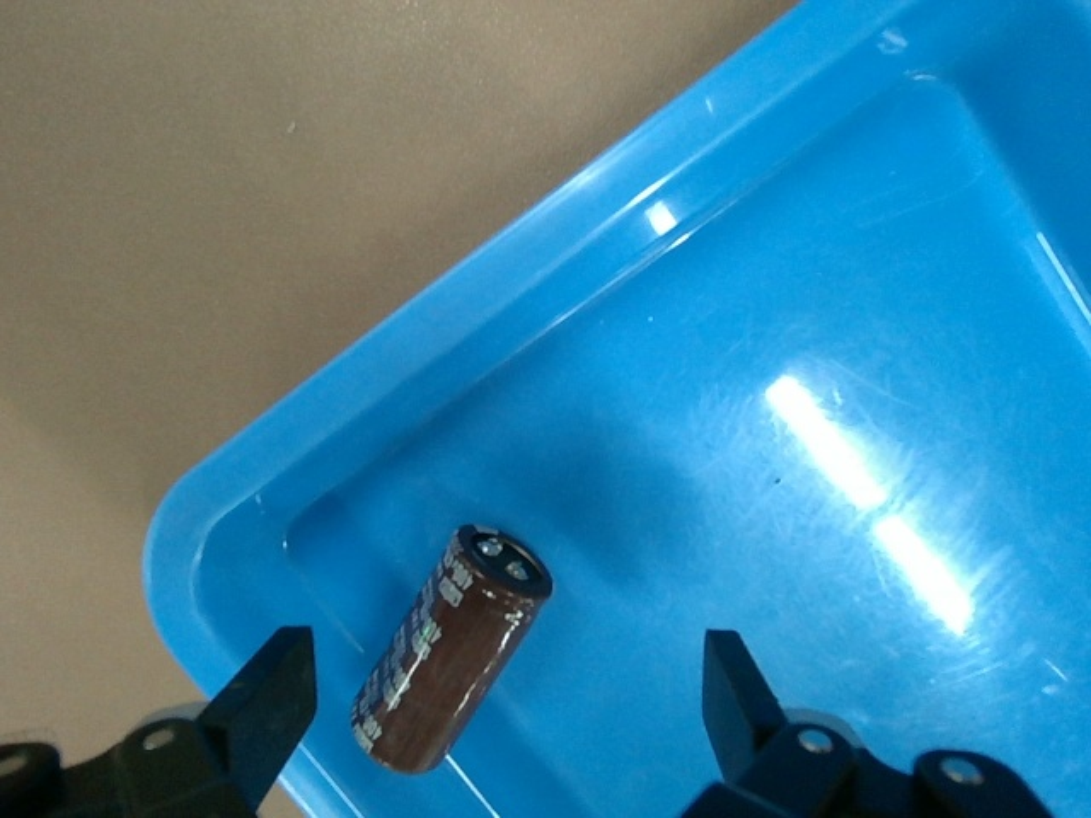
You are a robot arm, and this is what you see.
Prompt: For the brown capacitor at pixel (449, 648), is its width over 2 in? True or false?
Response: False

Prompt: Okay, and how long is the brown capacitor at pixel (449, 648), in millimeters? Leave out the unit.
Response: 66

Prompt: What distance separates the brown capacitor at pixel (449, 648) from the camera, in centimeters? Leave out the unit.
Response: 16.0

